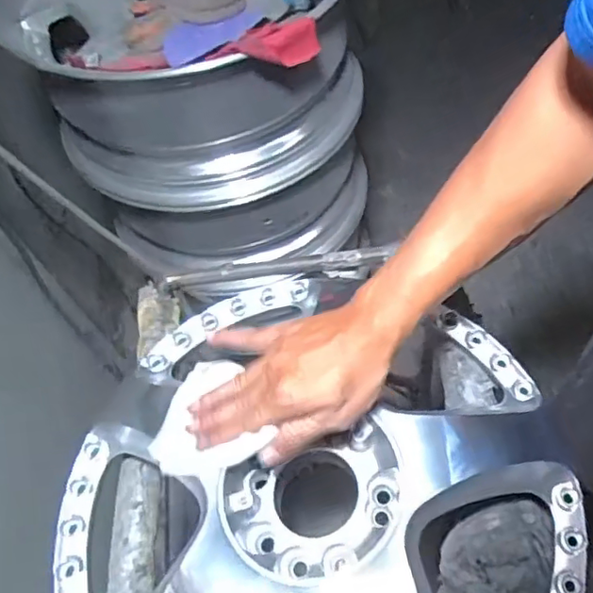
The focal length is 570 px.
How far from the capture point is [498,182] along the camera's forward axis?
379 mm

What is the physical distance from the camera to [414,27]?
1.718m

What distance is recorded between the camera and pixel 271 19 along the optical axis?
682 millimetres

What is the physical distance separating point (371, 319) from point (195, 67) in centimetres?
38.6

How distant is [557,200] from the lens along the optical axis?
387mm

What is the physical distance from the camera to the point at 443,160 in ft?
5.244

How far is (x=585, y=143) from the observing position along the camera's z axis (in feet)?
1.198

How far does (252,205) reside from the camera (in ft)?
2.684

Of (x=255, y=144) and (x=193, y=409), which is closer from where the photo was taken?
(x=193, y=409)

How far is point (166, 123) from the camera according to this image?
720 mm

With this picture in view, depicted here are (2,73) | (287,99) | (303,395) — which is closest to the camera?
(303,395)

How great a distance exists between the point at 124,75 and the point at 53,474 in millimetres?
520

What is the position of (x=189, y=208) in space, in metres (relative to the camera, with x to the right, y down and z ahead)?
(-0.146, -0.122, 0.806)

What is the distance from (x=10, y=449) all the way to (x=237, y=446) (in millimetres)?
462

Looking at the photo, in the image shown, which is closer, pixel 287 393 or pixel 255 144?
pixel 287 393

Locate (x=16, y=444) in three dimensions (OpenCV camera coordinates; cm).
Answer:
(-35.5, 18.8, 77.5)

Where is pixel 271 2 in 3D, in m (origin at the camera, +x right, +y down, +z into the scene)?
(-0.028, -0.355, 0.685)

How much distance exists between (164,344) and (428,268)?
28.6cm

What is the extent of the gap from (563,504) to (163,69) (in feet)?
1.909

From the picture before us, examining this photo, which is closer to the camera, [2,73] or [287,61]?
[287,61]

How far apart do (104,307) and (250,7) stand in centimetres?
67.3

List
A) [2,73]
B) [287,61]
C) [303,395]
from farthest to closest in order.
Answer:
1. [2,73]
2. [287,61]
3. [303,395]

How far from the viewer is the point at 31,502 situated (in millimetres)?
776
